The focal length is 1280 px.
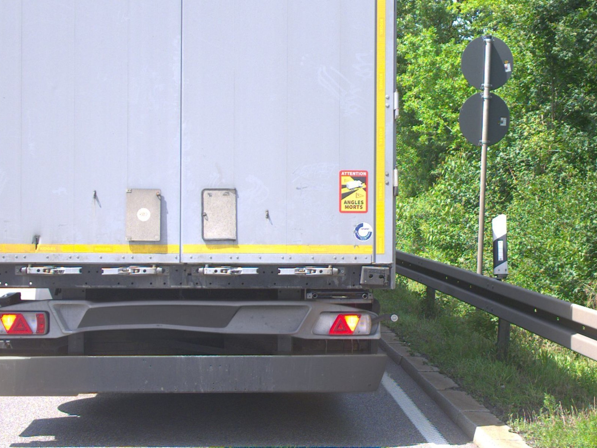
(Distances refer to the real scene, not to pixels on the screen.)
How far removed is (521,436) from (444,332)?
5579 mm

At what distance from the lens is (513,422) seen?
8.19 meters

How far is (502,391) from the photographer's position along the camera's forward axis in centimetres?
953

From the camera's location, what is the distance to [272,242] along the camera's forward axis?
7.76 meters

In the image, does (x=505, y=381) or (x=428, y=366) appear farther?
(x=428, y=366)

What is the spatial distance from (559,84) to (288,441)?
1443 centimetres

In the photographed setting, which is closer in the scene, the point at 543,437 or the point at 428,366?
the point at 543,437

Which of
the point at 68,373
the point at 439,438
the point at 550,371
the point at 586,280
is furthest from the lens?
the point at 586,280

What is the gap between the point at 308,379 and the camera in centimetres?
763

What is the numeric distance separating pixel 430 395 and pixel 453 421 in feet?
3.80

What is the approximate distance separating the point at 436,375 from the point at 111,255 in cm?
399

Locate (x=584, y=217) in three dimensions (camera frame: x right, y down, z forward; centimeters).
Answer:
(374, -9, 1680)

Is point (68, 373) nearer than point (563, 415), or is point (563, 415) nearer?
point (68, 373)

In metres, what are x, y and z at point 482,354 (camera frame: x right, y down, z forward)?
(1.60, 1.13, 11.17)

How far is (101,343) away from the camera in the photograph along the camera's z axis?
8.37m

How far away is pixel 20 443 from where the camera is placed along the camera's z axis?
7731 millimetres

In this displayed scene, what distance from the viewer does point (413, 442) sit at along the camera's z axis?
791cm

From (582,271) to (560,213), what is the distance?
2.84 meters

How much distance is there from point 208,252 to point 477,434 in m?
2.09

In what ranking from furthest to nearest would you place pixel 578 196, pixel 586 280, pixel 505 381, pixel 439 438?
pixel 578 196 > pixel 586 280 > pixel 505 381 > pixel 439 438

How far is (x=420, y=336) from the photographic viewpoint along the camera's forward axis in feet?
43.1

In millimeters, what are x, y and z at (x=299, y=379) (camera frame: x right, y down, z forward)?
(7, 921, 7646)

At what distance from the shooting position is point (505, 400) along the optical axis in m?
9.08
